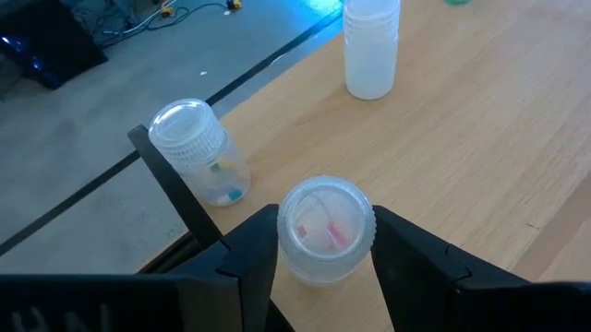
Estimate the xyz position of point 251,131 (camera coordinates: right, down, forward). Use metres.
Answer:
(-0.033, -0.026, 0.211)

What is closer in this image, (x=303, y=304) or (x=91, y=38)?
(x=303, y=304)

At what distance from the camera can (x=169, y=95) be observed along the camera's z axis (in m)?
1.822

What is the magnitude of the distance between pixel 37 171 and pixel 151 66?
92.9 centimetres

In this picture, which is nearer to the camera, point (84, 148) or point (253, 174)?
point (253, 174)

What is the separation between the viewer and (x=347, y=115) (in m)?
0.203

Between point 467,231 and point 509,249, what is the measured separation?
19mm

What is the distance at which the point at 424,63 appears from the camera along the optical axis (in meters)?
0.218

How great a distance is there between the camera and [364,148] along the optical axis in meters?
0.187

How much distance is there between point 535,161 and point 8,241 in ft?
6.503

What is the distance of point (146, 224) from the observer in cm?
130.9

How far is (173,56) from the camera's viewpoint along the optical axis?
2.050 meters

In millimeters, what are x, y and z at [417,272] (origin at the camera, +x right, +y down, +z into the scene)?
(29, 25, 71)

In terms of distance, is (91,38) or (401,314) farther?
(91,38)

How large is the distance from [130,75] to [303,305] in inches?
91.31

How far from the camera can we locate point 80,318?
3.6cm

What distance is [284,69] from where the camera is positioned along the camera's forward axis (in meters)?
1.751

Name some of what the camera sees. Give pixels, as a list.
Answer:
- clear medicine bottle (325, 237)
